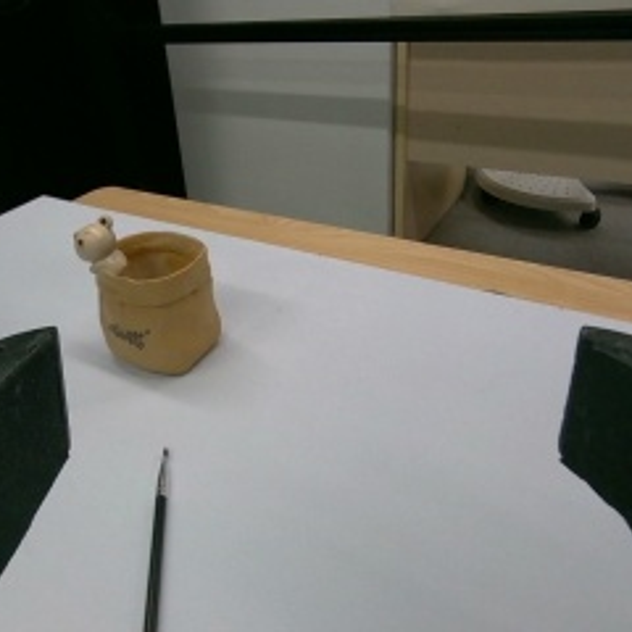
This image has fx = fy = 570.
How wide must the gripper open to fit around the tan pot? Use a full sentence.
The span of the tan pot from edge to edge is 76 mm.
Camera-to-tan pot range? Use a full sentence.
The tan pot appears at a camera distance of 368 mm.
